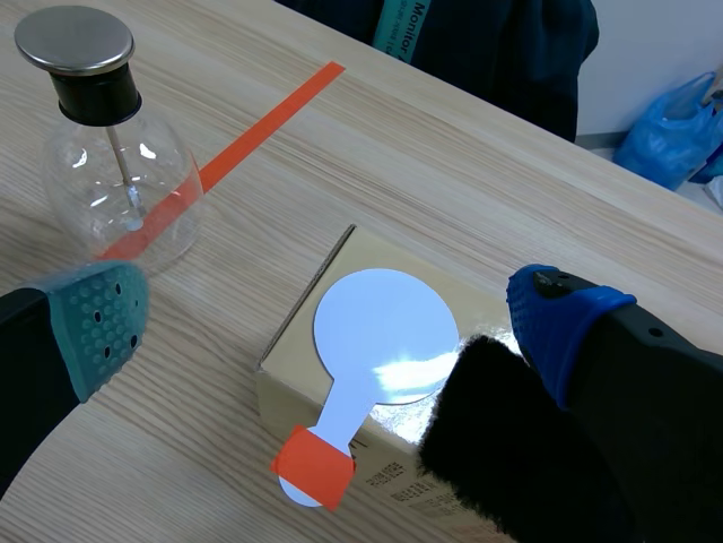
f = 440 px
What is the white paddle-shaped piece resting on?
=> It is resting on a cardboard box.
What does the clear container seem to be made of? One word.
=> Glass
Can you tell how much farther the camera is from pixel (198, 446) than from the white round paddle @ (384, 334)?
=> 2.1 inches.
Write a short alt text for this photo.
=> A gripper reaches over a wood-grain table holding a box with a white paddle-shaped piece on it and a clear bottle.
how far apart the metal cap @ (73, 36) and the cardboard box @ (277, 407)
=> 8.1 inches.
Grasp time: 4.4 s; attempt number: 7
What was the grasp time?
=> The grasp time was 4.4 s.
